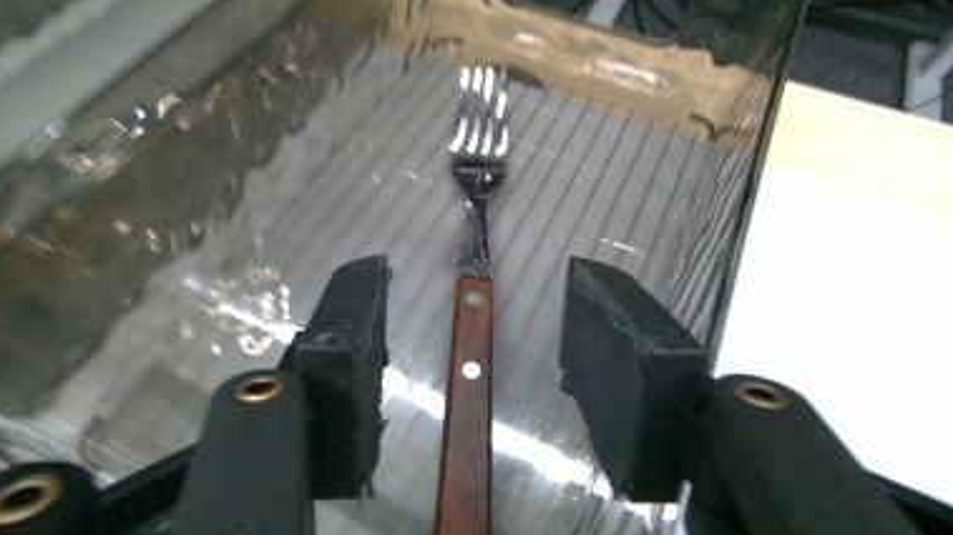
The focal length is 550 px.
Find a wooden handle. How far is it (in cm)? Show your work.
Pixel: (461, 521)
Edge pixels: (445, 418), (488, 418)
Apparent size = 488 − 445 = 43 px
Physical size ≈ 1.3 cm
Depth = focal length × physical size / apparent size = 550 × 1.3 / 43 = 16.6 cm
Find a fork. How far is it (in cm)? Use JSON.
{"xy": [479, 141], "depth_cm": 25.1}
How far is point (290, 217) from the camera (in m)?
0.23
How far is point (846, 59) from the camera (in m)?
1.35
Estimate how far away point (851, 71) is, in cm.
131.9
